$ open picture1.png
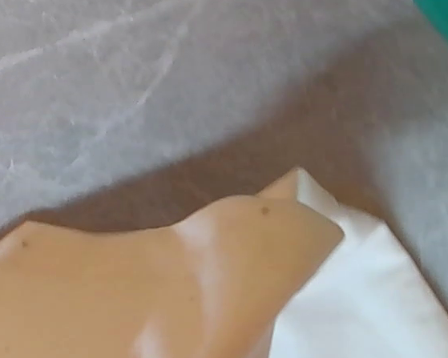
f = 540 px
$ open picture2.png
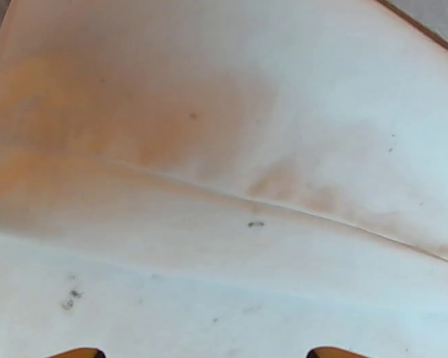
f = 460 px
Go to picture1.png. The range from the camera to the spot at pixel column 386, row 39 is 185 millimeters.
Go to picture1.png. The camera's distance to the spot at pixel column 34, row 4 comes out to 247 millimeters.
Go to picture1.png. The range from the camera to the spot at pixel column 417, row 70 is 181 millimeters.
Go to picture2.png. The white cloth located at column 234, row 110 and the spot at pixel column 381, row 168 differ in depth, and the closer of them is the white cloth located at column 234, row 110.
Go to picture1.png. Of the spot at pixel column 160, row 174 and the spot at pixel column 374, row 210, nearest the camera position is the spot at pixel column 374, row 210.
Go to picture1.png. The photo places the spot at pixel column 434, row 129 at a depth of 178 millimeters.
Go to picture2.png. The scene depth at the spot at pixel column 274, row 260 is 168 millimeters.
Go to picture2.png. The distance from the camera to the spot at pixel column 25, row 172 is 130 millimeters.
